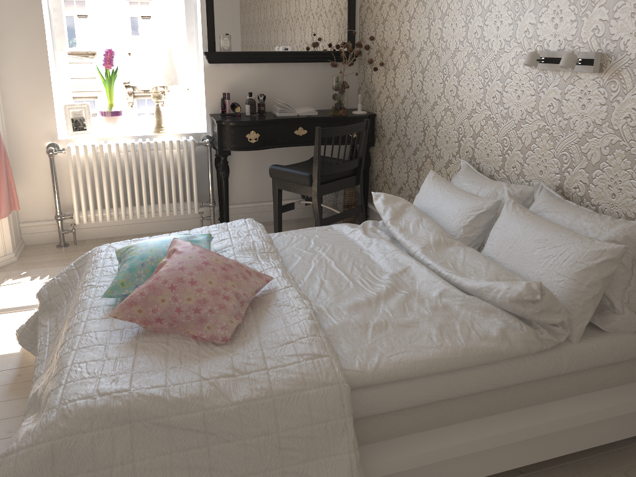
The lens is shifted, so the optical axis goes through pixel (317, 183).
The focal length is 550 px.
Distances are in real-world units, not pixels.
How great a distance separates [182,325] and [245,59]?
8.34 ft

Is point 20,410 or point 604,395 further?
point 20,410

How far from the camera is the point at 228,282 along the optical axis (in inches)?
63.1

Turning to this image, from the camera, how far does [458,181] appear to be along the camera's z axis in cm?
253

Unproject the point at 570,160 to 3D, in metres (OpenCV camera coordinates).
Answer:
(0.96, -0.09, 2.09)

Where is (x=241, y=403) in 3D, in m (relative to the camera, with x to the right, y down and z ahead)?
(-0.18, 0.51, 1.28)

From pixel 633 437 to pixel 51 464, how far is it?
1798 millimetres

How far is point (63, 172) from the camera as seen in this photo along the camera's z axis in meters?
3.60

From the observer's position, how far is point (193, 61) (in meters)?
3.92

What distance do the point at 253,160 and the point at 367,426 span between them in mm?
2727

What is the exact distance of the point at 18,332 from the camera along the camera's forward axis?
2.21 meters

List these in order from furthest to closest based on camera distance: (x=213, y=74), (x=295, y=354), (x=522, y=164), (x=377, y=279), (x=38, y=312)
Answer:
(x=213, y=74), (x=522, y=164), (x=38, y=312), (x=377, y=279), (x=295, y=354)

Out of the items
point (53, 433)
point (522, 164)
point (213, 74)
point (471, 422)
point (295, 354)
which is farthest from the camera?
point (213, 74)

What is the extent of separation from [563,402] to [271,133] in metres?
2.40

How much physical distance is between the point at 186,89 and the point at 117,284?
2.48 meters

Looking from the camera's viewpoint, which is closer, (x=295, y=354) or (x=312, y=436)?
(x=312, y=436)

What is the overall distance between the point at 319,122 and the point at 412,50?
0.79 metres

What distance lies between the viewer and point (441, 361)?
1.47m

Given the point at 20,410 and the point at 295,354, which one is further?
the point at 20,410

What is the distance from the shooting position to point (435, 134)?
3.05 metres

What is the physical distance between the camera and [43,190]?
3.59 meters

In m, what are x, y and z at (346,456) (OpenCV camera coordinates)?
(0.07, 0.65, 1.29)

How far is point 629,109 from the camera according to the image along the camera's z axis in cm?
181
